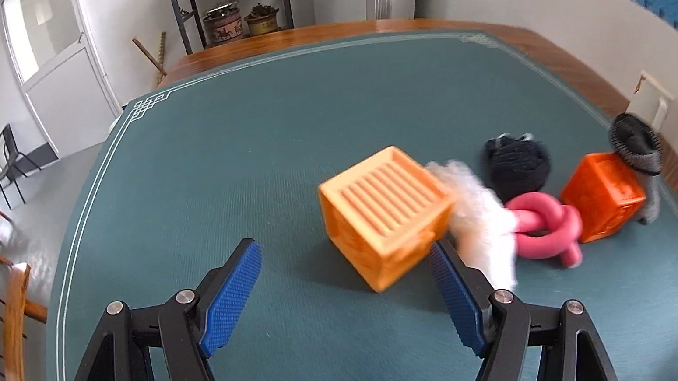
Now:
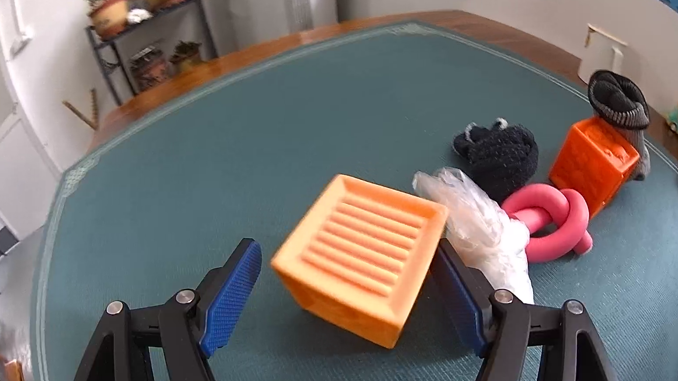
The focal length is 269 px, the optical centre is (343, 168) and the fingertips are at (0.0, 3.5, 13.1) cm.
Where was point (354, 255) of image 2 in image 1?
[378, 204]
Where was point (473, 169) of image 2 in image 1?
[492, 168]
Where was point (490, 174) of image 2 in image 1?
[502, 175]
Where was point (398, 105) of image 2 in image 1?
[449, 104]
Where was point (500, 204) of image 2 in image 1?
[504, 201]
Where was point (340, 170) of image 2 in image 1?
[388, 146]
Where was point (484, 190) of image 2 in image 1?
[494, 186]
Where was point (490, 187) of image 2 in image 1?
[501, 187]
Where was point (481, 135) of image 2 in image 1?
[507, 143]
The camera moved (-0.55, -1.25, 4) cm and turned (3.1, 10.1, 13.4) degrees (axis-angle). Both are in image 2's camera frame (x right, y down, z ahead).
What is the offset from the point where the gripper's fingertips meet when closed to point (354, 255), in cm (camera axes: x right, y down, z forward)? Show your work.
Match in image 1: (378, 204)
Lens distortion: too large to triangulate
Depth by eye ≈ 9.2 cm
Right of the camera = (x − centre x) × depth / focal length = (354 − 343) × 9.2 / 269 = 0.4 cm
Down from the camera = (y − centre y) × depth / focal length = (255 − 168) × 9.2 / 269 = 3.0 cm
Offset = (right, down, depth) − fingertips = (0.4, 3.0, 9.2) − (0.0, 3.5, 13.1) = (0.4, -0.5, -3.9) cm
Is that point where the fingertips would close? maybe
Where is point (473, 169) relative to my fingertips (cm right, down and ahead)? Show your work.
Match in image 1: (492, 168)
Lens distortion: too large to triangulate
Depth by eye ≈ 15.2 cm
Right of the camera ≈ 8.0 cm
Down from the camera ≈ 0.0 cm
Offset = (right, down, depth) − fingertips = (8.0, 0.0, 15.2) − (0.0, 3.5, 13.1) = (8.0, -3.5, 2.1) cm
Is that point where the fingertips would close? no
